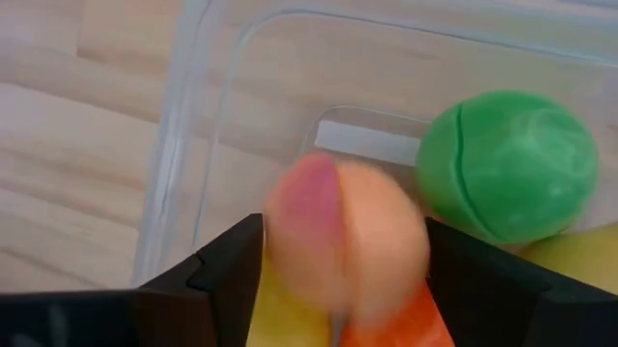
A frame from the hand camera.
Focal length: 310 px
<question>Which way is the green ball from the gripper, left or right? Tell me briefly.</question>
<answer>Right for the green ball.</answer>
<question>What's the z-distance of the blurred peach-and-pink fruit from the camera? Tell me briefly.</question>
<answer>Looks like 0.09m.</answer>
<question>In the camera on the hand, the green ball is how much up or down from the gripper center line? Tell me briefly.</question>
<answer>Shift 0.03m up to line up.</answer>
